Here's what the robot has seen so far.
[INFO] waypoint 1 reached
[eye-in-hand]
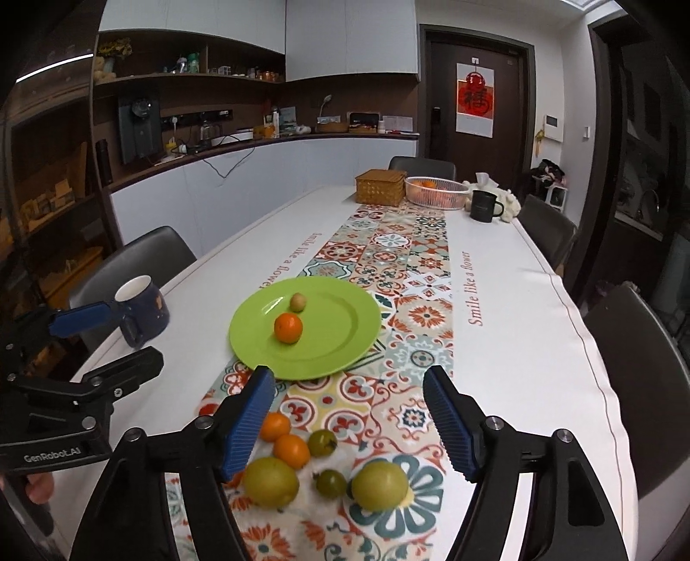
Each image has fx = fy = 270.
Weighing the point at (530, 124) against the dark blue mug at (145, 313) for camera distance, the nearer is the dark blue mug at (145, 313).
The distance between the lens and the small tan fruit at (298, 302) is 15.7 in.
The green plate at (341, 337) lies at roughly 14.3 in from the camera.
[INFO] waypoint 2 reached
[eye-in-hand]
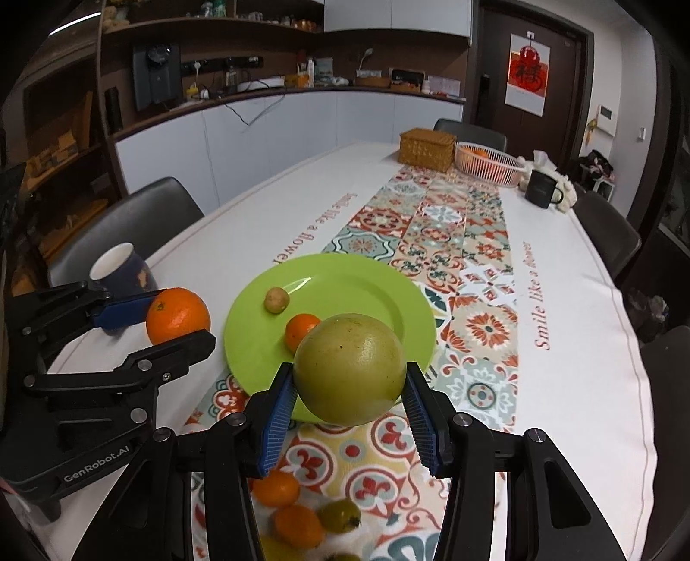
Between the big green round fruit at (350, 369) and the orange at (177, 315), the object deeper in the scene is the orange.
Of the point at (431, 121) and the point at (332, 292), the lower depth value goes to the point at (332, 292).
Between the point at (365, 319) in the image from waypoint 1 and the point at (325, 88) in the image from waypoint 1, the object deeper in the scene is the point at (325, 88) in the image from waypoint 1.
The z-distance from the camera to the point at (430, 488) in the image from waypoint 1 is 7.7 in.
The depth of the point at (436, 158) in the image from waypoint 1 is 80.0 in.
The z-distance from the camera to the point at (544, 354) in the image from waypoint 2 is 10.1 in.
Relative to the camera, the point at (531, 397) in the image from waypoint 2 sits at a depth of 8.7 in.
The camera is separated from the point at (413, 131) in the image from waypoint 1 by 70.0 in.
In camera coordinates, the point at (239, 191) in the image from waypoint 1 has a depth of 52.2 in.
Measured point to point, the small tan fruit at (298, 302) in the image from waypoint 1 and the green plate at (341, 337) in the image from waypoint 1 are 3.5 in apart.
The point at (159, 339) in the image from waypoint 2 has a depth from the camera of 4.6 in.
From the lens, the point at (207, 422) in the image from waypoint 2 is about 8.0 in away.
